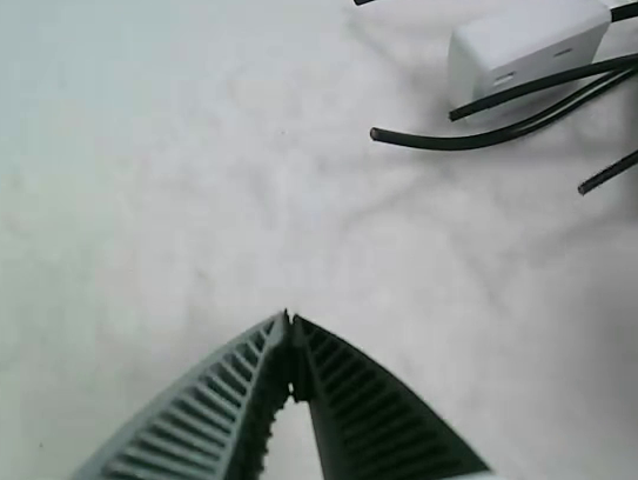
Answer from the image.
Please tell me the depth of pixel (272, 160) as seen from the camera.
0.199 m
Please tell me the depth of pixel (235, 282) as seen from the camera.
0.182 m
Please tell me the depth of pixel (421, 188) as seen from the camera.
0.183 m
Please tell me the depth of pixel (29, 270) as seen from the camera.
0.201 m
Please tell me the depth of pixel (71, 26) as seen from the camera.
0.252 m
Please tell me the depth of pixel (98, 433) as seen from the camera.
0.171 m
